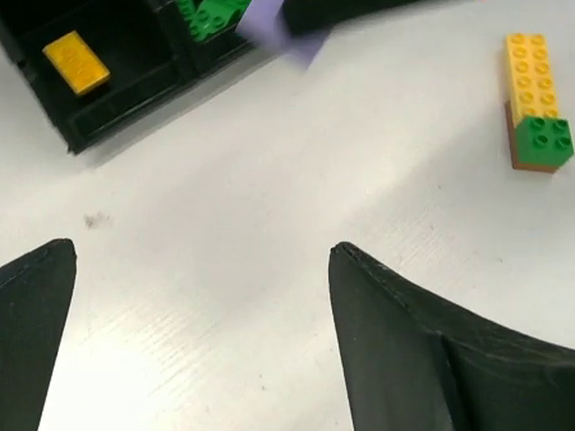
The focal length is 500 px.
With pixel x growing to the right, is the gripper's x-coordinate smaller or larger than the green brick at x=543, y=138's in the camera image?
smaller

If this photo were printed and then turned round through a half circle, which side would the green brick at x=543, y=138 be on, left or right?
left

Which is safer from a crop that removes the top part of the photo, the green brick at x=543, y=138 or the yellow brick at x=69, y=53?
the green brick

